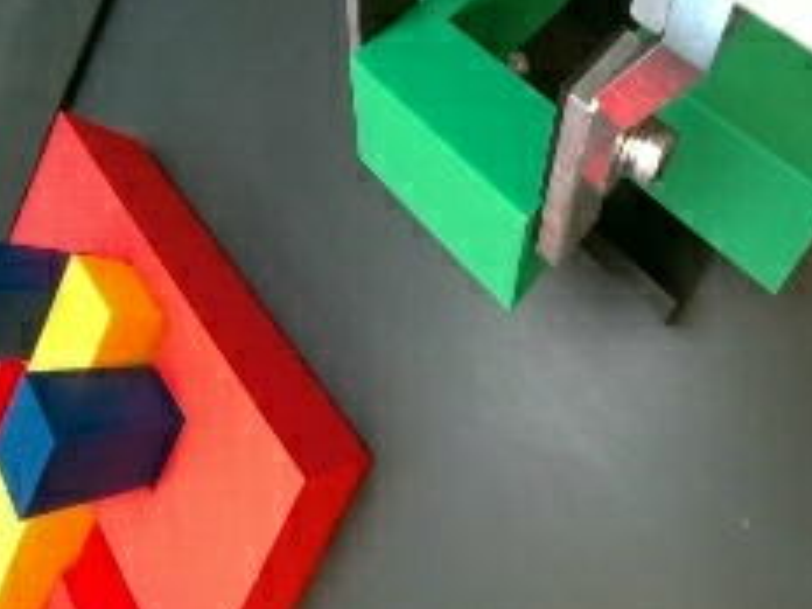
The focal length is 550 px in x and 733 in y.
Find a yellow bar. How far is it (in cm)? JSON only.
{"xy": [103, 316], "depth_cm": 23.7}
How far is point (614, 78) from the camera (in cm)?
11.5
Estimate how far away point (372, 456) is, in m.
0.265
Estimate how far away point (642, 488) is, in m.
0.212
